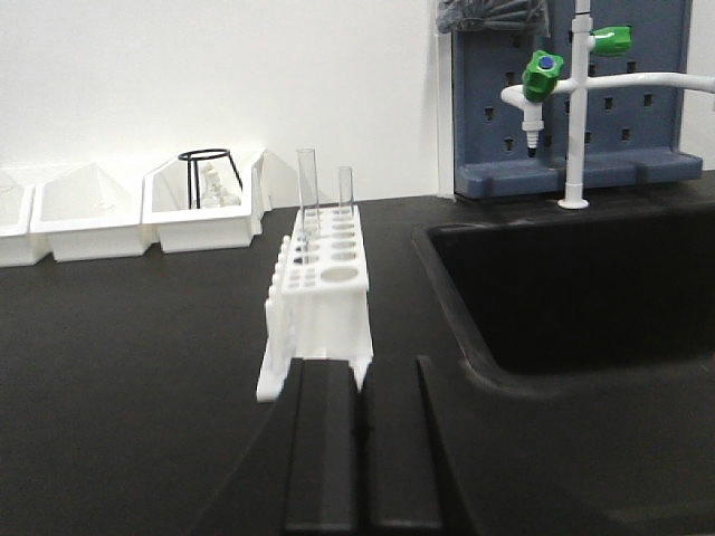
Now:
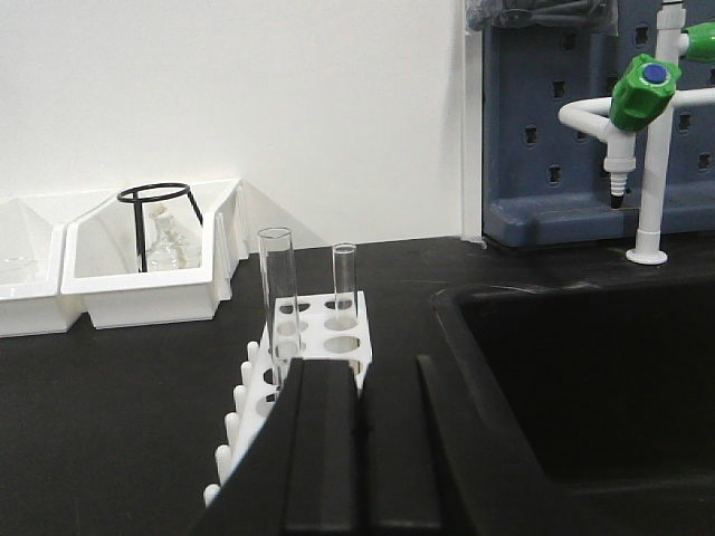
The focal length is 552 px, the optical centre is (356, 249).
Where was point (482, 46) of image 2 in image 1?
[451, 44]
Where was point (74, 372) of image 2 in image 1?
[156, 274]
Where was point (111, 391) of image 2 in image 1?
[185, 282]
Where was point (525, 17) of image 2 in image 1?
[479, 23]
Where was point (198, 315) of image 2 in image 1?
[238, 243]
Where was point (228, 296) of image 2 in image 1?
[260, 232]
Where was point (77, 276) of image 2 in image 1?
[154, 211]
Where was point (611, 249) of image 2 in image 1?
[549, 200]
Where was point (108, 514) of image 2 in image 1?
[200, 332]
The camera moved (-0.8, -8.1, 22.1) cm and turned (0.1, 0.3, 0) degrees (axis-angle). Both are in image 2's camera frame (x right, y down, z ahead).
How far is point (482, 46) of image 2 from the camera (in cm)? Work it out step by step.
In image 1: (451, 44)
Lens distortion: small
With the camera's turn undone = (451, 44) rotated by (-0.1, -0.3, 0) degrees = (448, 45)
Shift in x = 448 - 482 = -34 px
Pixels from centre = 448 - 356 = 92 px
Depth = (focal length * move right - pixels from centre * move ahead) / shift = (552 * (-0.8) - 92 * 22.1) / (-34) = (-441.6 - 2033.2) / (-34) = -2474.8 / (-34) = 72.8 cm
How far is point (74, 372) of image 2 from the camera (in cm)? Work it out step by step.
In image 1: (156, 274)
Lens distortion: small
With the camera's turn undone = (156, 274) rotated by (-0.1, -0.3, 0) degrees = (153, 275)
Shift in y = 275 - 372 = -97 px
Pixels from centre = 275 - 249 = 26 px
Depth = (focal length * move down - pixels from centre * move ahead) / shift = (552 * (-8.1) - 26 * 22.1) / (-97) = (-4471.2 - 574.6) / (-97) = -5045.8 / (-97) = 52.0 cm
